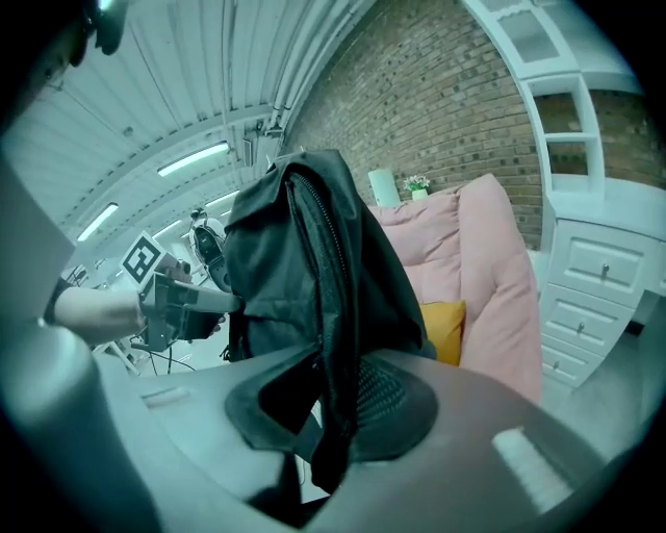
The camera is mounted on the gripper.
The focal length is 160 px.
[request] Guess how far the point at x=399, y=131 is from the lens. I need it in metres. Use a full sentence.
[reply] The point at x=399, y=131 lies at roughly 1.007 metres from the camera.
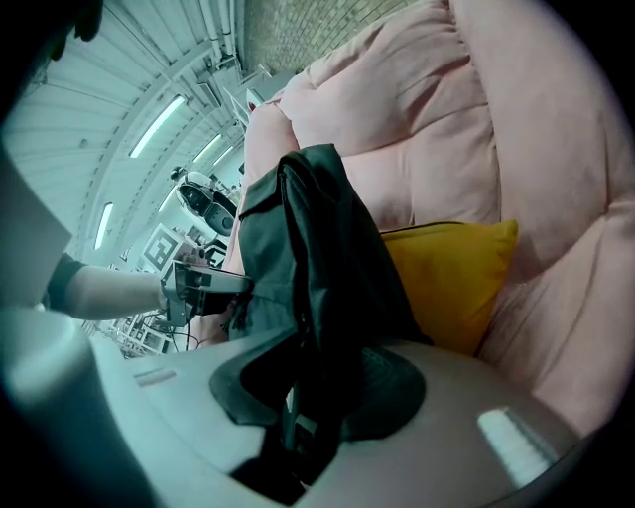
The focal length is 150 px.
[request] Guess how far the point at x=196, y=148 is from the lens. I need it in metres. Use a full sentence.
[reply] The point at x=196, y=148 lies at roughly 3.168 metres from the camera.
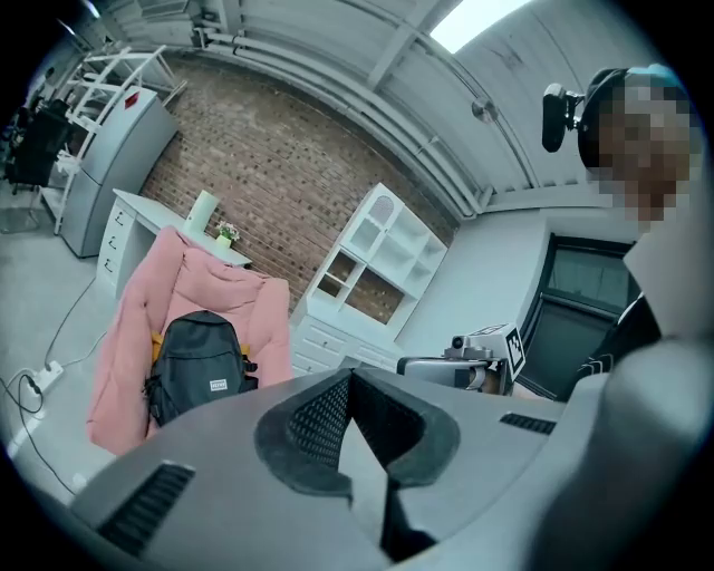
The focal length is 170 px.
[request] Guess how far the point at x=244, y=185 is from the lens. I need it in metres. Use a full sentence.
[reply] The point at x=244, y=185 lies at roughly 1.239 metres from the camera.
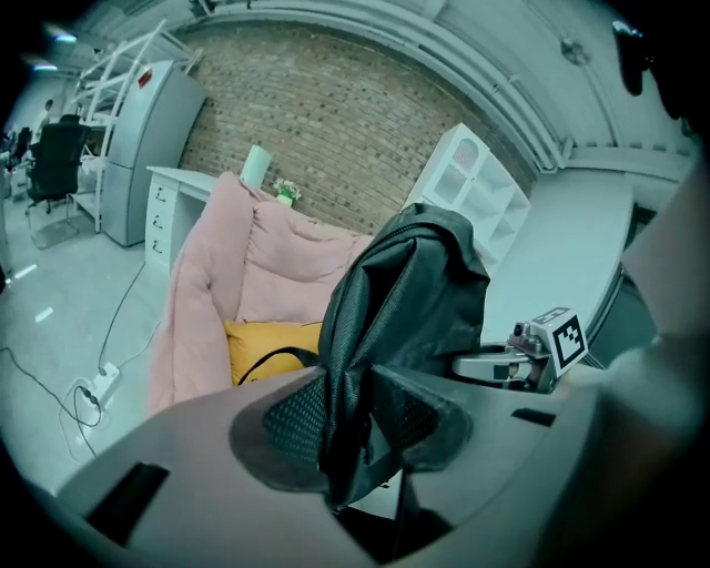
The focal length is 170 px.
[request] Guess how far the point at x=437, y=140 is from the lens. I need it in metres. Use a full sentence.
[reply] The point at x=437, y=140 lies at roughly 1.073 metres from the camera.
